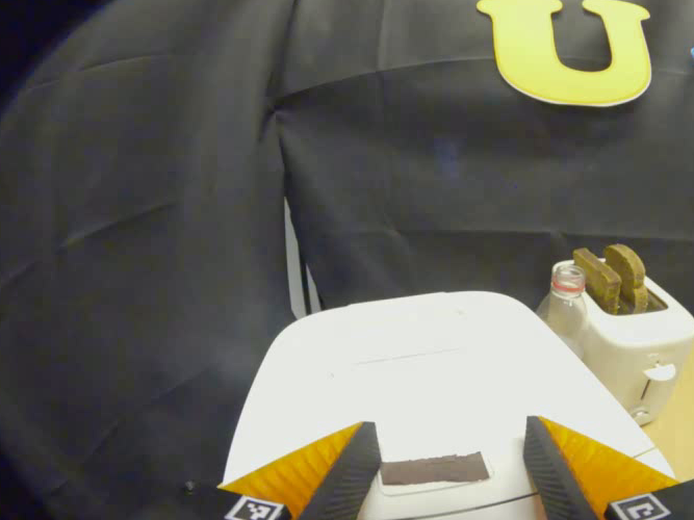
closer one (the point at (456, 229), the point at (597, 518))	The point at (597, 518)
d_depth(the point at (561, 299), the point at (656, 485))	24.7cm
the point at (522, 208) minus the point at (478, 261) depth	-9.8cm
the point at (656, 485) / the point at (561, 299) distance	28.3cm
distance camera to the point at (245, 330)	81.1cm
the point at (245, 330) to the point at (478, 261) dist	59.8cm
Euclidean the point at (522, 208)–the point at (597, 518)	63.2cm
